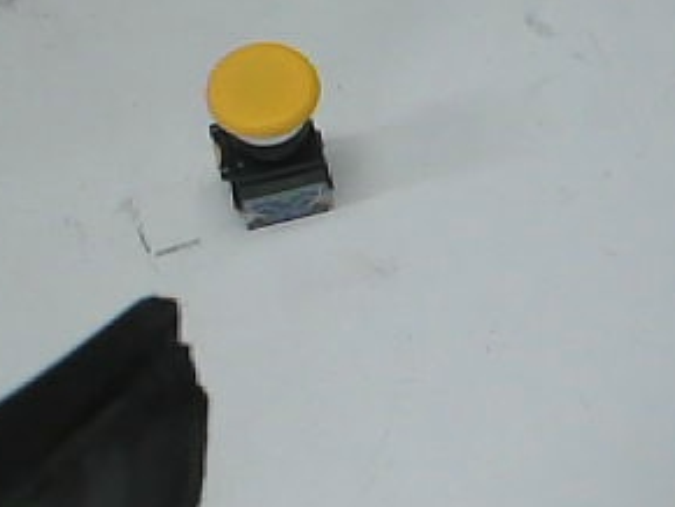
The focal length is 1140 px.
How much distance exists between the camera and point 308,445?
1.341 ft

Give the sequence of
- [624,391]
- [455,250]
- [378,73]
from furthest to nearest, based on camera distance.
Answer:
[378,73]
[455,250]
[624,391]

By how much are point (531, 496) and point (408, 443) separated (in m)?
0.046

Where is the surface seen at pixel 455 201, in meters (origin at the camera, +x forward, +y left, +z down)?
(0.448, -0.046, -0.020)

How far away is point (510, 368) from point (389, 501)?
6.3cm

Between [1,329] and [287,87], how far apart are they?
0.138 m

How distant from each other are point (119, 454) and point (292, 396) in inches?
12.52

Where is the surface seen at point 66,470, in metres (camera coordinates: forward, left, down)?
(0.091, 0.020, 0.016)

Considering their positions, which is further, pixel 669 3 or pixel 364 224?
pixel 669 3

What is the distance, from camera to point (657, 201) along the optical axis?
44.4 centimetres

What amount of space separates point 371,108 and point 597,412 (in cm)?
15.4

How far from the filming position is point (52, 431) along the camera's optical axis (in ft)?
0.306

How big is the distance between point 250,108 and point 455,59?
127mm

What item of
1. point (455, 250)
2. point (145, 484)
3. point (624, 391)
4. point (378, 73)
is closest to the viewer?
point (145, 484)

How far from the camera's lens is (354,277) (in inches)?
17.16

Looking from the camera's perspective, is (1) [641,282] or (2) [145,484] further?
(1) [641,282]

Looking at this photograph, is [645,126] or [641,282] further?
[645,126]

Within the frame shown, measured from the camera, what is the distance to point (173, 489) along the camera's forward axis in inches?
4.48

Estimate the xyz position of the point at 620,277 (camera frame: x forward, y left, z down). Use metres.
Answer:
(0.430, -0.107, 0.010)

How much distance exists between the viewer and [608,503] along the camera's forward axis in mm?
393

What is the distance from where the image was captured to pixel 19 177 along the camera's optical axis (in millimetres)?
461

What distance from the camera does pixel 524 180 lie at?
0.451 meters

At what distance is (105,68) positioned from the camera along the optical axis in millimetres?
483
